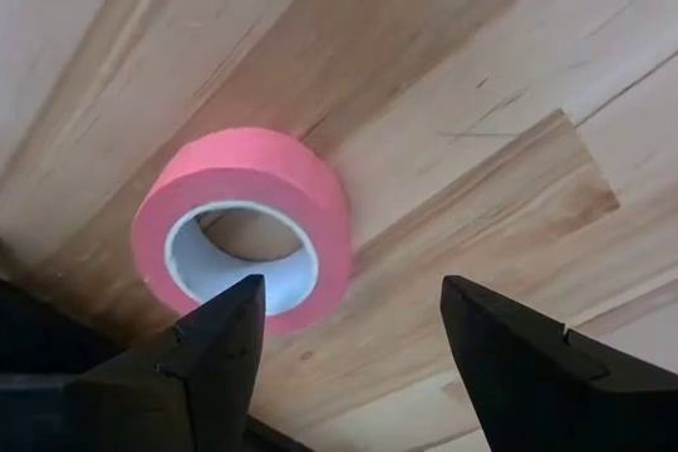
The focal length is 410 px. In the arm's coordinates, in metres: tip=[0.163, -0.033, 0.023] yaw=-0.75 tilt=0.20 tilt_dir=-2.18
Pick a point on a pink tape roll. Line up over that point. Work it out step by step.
Pink tape roll: at (241, 226)
Where the gripper would land: (351, 281)
Offset right in the image ≈ -0.034 m
Offset up in the image ≈ 0.004 m
Image right, in the arm's axes = (cos(yaw), sin(yaw)) = (cos(-0.75), sin(-0.75)) = (0.732, -0.682)
Image up, in the arm's axes = (-sin(yaw), cos(yaw)) = (0.682, 0.732)
Move = offset right * image right + offset up * image up = -0.034 * (0.732, -0.682) + 0.004 * (0.682, 0.732) = (-0.022, 0.026) m
New position = tip + move = (0.163, -0.033) + (-0.022, 0.026) = (0.141, -0.007) m
Length of the move = sqrt((-0.022)^2 + 0.026^2) = 0.034 m
Already lined up (within 0.02 m)? 0.034 >= 0.02, so no
